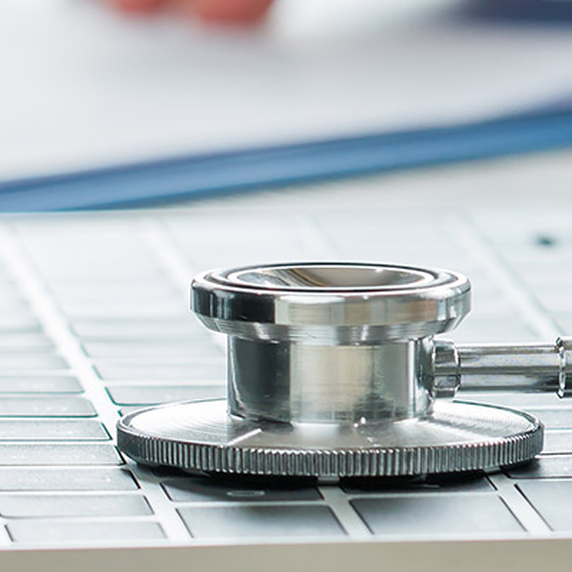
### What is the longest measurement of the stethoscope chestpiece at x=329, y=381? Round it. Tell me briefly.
Around 0.04 meters long.

